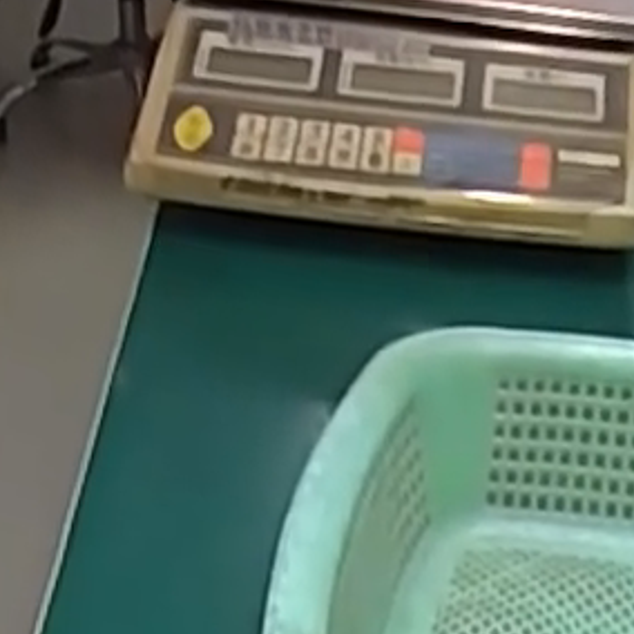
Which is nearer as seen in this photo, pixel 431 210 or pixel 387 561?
pixel 387 561

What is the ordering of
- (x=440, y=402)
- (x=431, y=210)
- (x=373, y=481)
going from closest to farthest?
(x=373, y=481)
(x=440, y=402)
(x=431, y=210)

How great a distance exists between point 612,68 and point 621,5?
37 mm

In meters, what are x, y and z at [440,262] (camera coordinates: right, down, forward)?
(0.061, -0.027, 0.701)

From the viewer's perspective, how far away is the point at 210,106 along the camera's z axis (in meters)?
0.703

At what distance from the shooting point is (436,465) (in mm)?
495

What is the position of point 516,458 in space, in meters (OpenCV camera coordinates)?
(0.071, 0.050, 0.503)

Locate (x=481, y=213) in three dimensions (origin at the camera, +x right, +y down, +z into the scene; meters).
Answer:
(0.080, -0.050, 0.690)

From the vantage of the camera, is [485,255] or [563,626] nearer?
[563,626]

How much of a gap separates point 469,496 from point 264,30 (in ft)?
1.023

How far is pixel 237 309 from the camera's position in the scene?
0.700m

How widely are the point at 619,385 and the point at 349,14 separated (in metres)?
0.308

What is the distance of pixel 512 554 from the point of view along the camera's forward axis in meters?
0.500

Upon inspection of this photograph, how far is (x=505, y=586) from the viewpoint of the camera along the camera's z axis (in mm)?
489

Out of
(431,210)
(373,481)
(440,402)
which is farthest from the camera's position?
(431,210)

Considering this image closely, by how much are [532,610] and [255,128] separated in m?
0.304

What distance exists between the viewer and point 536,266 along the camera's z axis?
0.703 meters

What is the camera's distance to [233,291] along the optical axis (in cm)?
70.4

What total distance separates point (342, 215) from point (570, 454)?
0.748 ft

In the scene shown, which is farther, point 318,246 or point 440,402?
point 318,246

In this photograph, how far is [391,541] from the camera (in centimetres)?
46.2

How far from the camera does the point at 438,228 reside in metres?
0.693

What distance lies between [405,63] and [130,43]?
5.852ft
